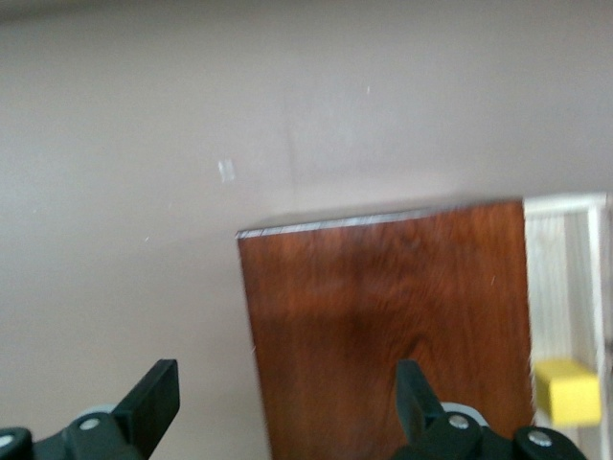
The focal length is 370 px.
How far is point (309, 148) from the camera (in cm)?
52.9
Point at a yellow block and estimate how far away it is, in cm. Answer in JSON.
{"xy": [567, 391], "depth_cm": 38.2}
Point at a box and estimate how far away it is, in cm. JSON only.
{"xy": [383, 316], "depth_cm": 33.8}
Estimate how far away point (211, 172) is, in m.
0.54
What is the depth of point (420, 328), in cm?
33.7
